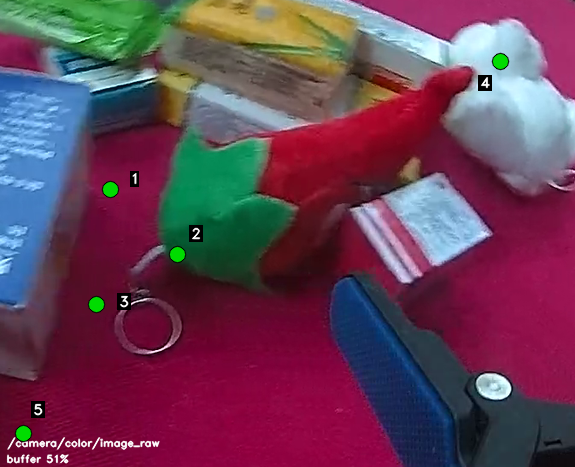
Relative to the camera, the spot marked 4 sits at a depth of 22.9 cm.
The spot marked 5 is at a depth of 12.6 cm.
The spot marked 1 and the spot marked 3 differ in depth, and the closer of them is the spot marked 3.
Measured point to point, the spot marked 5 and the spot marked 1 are 9.4 cm apart.
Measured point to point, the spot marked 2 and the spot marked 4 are 17.7 cm apart.
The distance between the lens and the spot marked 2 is 15.5 cm.
